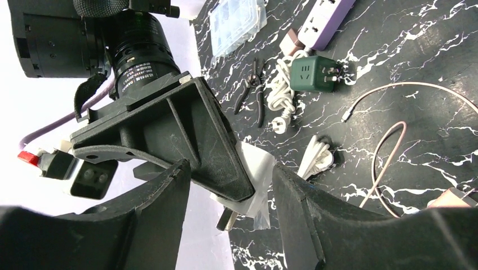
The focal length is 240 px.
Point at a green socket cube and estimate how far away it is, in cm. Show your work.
Position in the image: (314, 70)
Edges: (291, 72), (337, 75)
Size in the image = √((337 - 291)² + (75 - 72)²) = 46 px
True size ≈ 7.9 cm
Distance = focal length × true size / size in the image = 240 × 7.9 / 46 = 41.2 cm
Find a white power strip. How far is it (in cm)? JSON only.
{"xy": [329, 11], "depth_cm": 40.5}
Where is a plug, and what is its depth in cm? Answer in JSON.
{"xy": [281, 122], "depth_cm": 49.6}
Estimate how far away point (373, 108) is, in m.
0.376
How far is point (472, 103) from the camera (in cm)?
28.1
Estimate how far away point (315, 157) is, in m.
0.423
